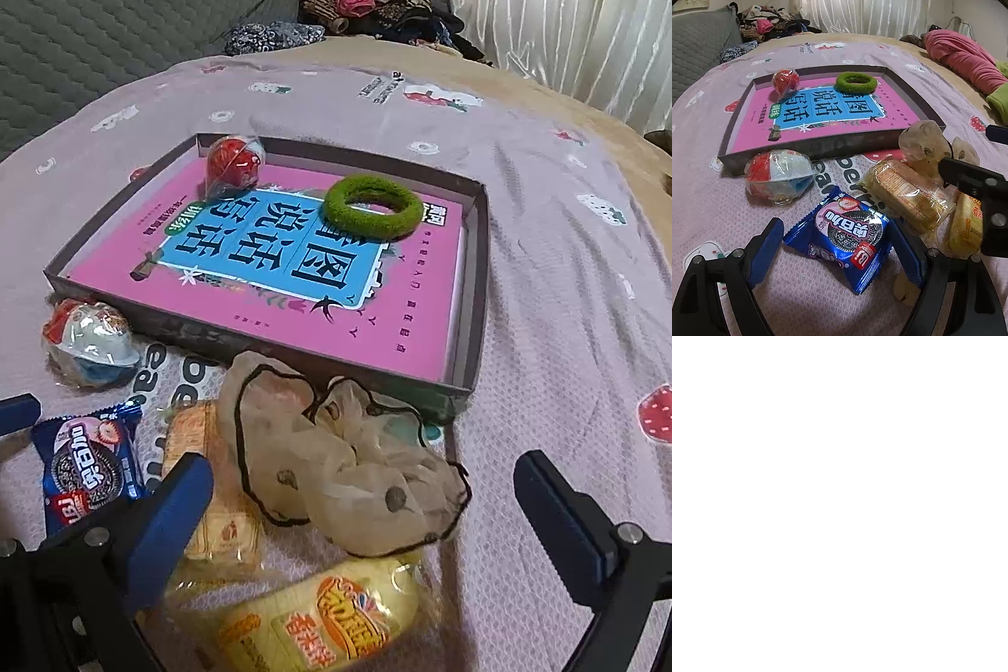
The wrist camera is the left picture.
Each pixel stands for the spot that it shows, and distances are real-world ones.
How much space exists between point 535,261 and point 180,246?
29.6 cm

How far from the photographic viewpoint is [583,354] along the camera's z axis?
0.737ft

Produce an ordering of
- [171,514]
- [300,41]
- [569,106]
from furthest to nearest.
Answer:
[300,41] > [569,106] > [171,514]

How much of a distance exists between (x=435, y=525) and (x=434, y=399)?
0.242 ft

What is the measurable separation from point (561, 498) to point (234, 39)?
133.5 cm

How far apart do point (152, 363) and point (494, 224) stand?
30.1 centimetres

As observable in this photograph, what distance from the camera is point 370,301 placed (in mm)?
245

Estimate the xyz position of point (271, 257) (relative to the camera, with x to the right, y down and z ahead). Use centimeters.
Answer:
(-4.8, -5.8, 26.8)

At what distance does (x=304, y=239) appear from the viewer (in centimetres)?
28.2

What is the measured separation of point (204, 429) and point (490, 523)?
0.142 metres

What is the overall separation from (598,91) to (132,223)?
2695 millimetres

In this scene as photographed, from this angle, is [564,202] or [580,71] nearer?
[564,202]

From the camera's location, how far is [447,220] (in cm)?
30.8

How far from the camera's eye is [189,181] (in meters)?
0.334

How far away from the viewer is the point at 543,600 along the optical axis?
124 millimetres

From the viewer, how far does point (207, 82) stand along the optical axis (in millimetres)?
549

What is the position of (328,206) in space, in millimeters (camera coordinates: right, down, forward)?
(-7, -105, 288)

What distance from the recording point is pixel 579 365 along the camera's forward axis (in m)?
0.219

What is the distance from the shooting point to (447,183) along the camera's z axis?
31.9cm

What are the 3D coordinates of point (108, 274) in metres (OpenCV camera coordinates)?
(-0.179, -0.049, 0.252)

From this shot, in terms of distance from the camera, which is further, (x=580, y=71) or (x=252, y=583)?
(x=580, y=71)

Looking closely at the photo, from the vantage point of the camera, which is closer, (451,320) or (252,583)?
(252,583)

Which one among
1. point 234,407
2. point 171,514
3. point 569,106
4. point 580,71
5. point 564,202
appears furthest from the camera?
point 580,71
